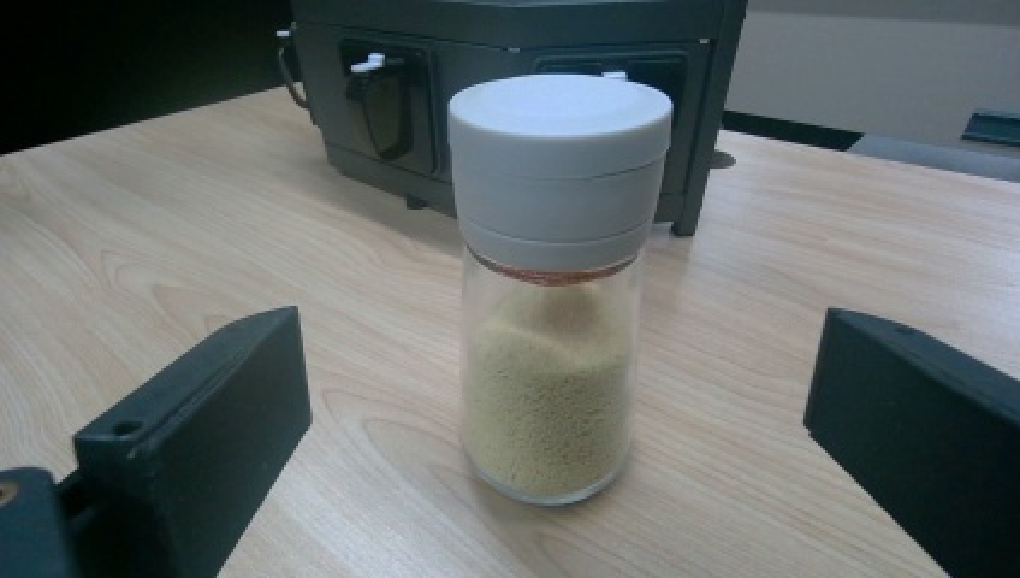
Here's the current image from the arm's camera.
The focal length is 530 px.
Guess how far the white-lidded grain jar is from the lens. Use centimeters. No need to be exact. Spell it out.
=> Thirteen centimetres.
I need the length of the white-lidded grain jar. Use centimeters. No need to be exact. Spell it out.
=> Sixteen centimetres.
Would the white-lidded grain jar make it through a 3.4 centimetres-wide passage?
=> No.
